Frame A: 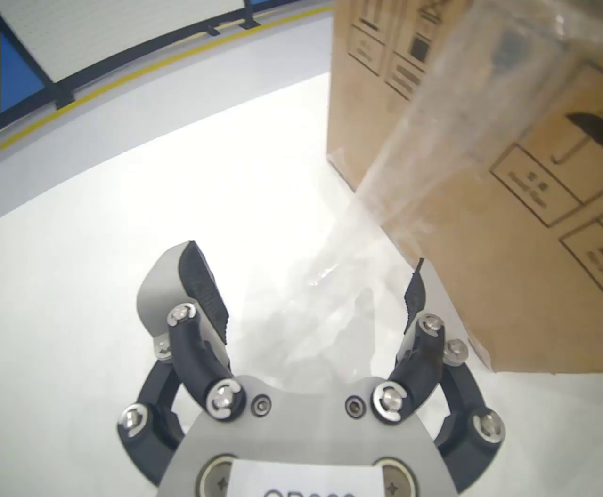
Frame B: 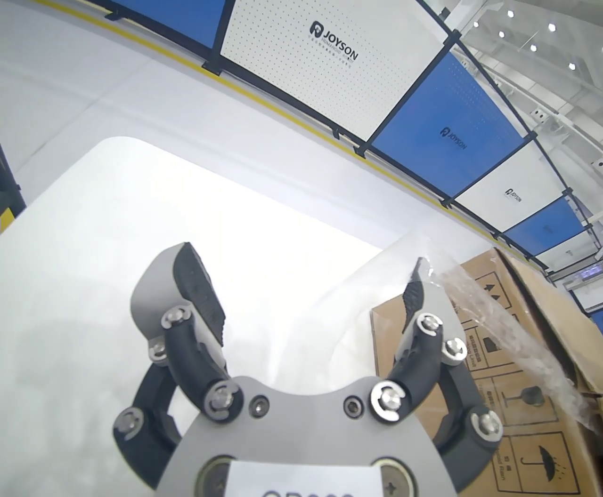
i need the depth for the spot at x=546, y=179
Approximately 264.9 cm

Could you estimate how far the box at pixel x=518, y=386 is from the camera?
Approximately 14.0 cm

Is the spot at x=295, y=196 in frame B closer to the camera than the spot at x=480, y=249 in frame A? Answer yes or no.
No

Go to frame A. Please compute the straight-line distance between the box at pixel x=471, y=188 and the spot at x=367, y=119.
Approximately 8.7 cm

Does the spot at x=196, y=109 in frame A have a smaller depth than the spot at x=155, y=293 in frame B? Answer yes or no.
No

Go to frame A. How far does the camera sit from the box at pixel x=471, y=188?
Approximately 10.8 cm

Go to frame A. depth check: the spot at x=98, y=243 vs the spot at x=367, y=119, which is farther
The spot at x=98, y=243

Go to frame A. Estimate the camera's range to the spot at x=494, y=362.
Approximately 14.6 cm

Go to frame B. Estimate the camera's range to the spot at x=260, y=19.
Approximately 144.6 cm

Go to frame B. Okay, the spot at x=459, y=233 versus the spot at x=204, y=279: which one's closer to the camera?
The spot at x=204, y=279

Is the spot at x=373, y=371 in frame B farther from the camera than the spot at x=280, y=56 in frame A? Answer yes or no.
No

